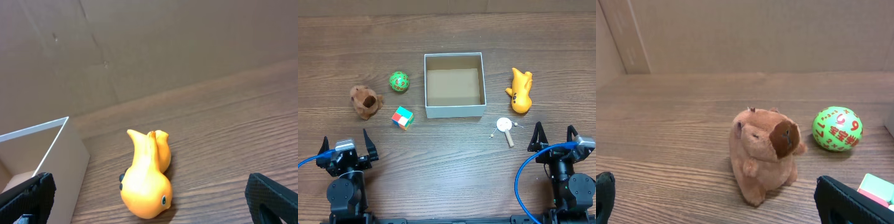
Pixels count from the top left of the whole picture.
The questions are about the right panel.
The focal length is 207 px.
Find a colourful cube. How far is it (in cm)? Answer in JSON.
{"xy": [893, 193], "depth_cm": 19.5}
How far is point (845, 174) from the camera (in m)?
0.277
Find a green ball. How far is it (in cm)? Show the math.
Location: (837, 129)
Edges: (837, 106), (837, 151)
Size in pixels = 151 - 106 = 45 px
True size ≈ 6.3 cm
Distance = focal length × true size / size in pixels = 207 × 6.3 / 45 = 29.0 cm
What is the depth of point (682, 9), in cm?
55.4
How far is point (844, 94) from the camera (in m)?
0.445
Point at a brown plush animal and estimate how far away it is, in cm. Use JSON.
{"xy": [766, 153], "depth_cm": 21.4}
